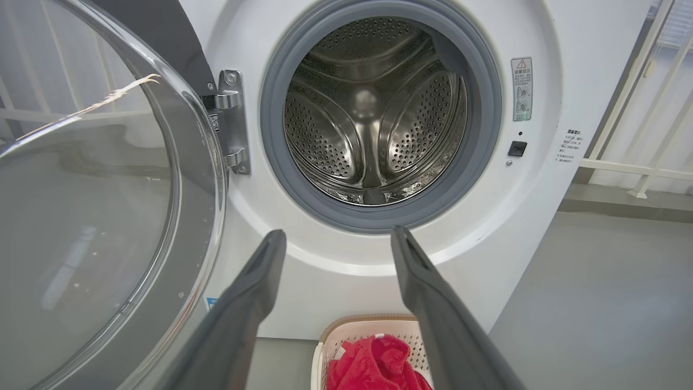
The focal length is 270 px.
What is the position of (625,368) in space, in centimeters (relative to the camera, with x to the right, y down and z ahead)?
(61.0, 38.6, 53.4)

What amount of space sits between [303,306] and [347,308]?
8.0 centimetres

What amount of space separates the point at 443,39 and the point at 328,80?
30.8 centimetres

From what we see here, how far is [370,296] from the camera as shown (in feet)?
1.541

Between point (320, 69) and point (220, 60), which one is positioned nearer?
point (220, 60)

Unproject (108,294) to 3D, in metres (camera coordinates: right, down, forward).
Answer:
(-0.191, 0.084, 0.206)

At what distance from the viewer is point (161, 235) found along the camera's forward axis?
240 millimetres

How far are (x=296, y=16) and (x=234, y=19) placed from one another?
0.067 meters

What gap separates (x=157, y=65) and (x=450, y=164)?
372mm

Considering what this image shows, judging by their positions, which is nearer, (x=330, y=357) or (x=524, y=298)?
(x=330, y=357)

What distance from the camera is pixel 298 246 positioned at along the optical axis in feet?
1.430

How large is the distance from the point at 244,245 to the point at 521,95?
0.436 m

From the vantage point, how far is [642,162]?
3.289 ft

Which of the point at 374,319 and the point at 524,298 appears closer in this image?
the point at 374,319

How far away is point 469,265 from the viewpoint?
1.437 feet

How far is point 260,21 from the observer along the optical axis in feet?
0.927

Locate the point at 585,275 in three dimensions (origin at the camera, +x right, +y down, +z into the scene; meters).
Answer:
(0.755, 0.269, 0.806)

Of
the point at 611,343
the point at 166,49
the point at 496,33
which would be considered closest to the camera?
the point at 166,49

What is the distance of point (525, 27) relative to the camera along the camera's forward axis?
0.947 feet

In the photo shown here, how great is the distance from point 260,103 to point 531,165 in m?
0.376

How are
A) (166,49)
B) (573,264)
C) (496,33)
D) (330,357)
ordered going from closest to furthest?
1. (166,49)
2. (496,33)
3. (330,357)
4. (573,264)

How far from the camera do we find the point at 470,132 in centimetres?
36.9

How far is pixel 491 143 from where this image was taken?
35.4 cm
